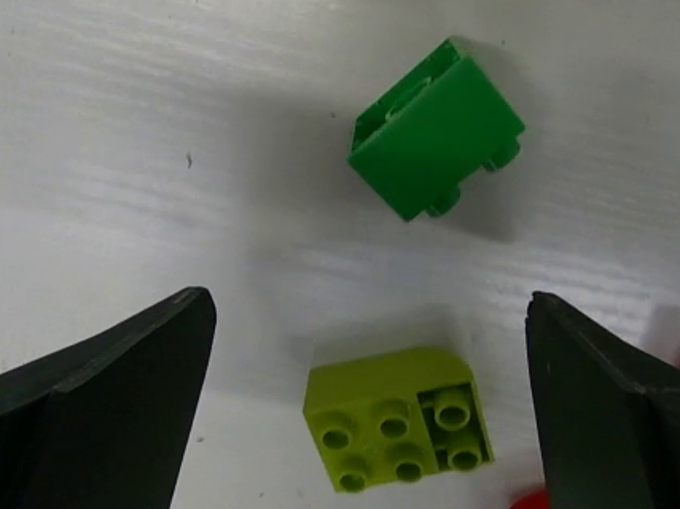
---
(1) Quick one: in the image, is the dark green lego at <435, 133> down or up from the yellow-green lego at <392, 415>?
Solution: Up.
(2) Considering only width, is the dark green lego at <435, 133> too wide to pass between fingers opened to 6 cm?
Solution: No.
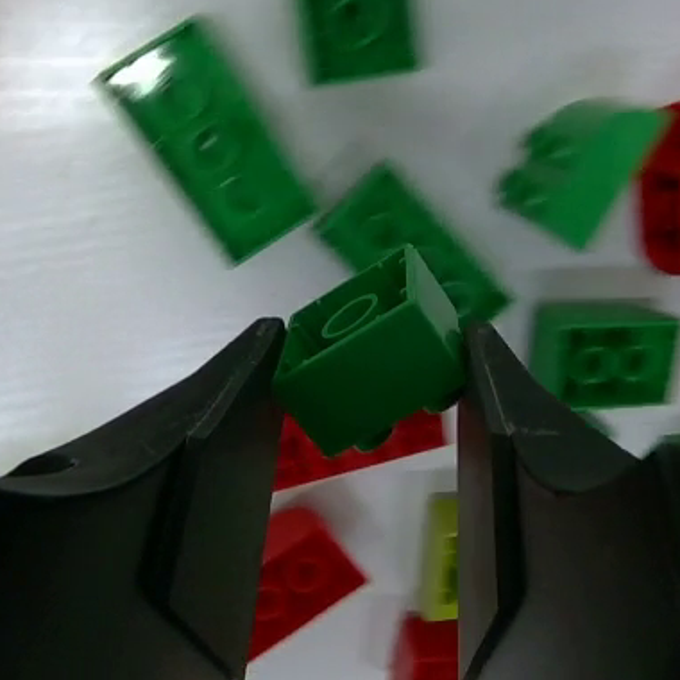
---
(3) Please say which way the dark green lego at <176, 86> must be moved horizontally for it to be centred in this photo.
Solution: Right.
